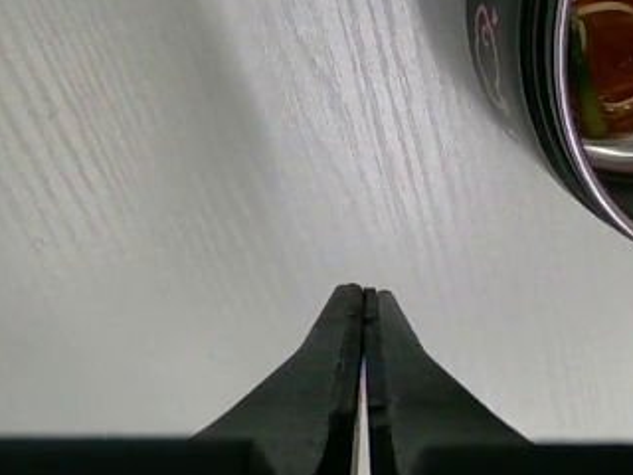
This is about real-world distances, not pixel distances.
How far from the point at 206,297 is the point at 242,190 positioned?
0.113 feet

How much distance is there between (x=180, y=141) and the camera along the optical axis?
209 mm

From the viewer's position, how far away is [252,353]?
0.238 m

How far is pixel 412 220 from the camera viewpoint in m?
0.228

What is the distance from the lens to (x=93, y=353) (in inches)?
9.08

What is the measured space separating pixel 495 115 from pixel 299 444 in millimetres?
161

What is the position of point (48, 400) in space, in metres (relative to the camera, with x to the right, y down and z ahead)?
(-0.078, 0.048, 0.235)

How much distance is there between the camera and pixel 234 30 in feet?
0.652

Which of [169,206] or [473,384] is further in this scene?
[473,384]

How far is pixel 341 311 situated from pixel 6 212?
0.388 feet

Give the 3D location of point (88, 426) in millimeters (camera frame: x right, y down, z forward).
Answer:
(-69, 57, 240)

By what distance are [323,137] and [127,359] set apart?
0.088 m

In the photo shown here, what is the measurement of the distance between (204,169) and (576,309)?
0.129 m

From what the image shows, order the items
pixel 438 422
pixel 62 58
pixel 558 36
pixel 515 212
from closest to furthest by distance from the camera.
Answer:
pixel 438 422 → pixel 558 36 → pixel 62 58 → pixel 515 212

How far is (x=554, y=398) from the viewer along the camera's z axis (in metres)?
0.264

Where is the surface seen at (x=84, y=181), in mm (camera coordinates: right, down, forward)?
(-61, -15, 209)

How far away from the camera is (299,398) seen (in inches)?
3.61

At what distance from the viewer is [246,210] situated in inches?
8.63

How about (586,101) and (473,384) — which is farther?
(473,384)

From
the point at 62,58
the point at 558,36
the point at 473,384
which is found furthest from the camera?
the point at 473,384

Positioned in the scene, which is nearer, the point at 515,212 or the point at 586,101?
the point at 586,101

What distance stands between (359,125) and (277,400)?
13.3cm

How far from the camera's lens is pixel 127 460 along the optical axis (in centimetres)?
3.4
